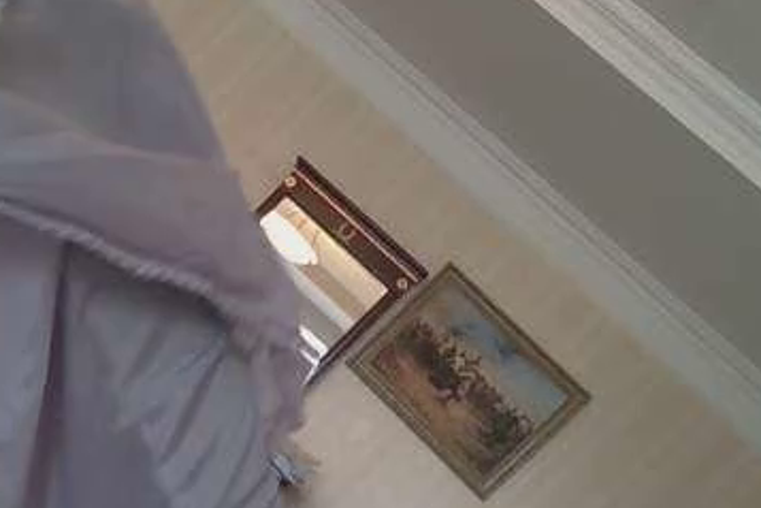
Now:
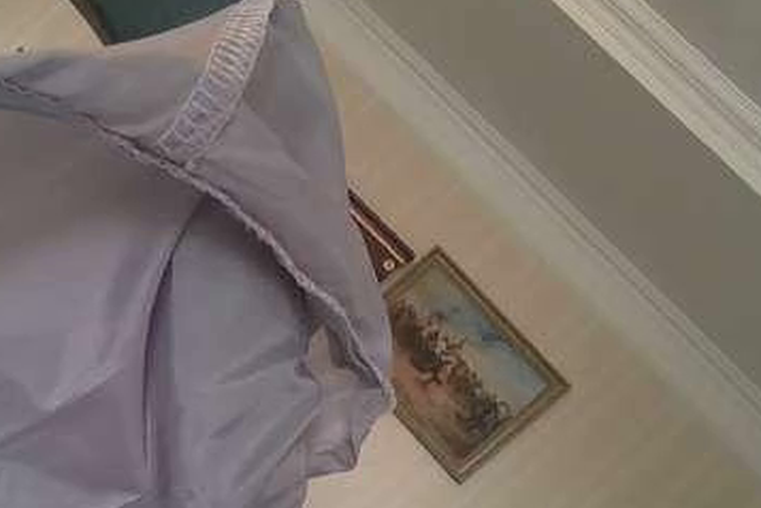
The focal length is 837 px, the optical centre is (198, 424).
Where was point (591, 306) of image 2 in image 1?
[608, 315]
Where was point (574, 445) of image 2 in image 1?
[598, 456]
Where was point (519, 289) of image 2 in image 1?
[534, 302]
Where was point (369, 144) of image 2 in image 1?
[377, 164]
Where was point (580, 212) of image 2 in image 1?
[592, 222]
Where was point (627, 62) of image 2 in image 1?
[632, 74]
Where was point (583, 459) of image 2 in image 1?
[608, 470]
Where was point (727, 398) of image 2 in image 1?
[752, 402]
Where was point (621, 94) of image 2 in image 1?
[627, 106]
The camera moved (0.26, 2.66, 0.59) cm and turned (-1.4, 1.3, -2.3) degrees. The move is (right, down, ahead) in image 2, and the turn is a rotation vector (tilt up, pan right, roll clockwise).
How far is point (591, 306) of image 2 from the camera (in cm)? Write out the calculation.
Match in image 1: (608, 315)
Lens distortion: small
Corrected for the turn = (608, 315) rotated by (1.4, -1.3, 2.3) degrees = (590, 311)
Disparity in y = 311 - 306 = 5 px, too small to triangulate
Depth ~ 350.7 cm
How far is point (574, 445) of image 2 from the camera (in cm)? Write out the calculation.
Match in image 1: (598, 456)
Lens distortion: small
Corrected for the turn = (598, 456) rotated by (1.4, -1.3, 2.3) degrees = (573, 451)
Disparity in y = 451 - 445 = 6 px, too small to triangulate
Depth ~ 348.7 cm
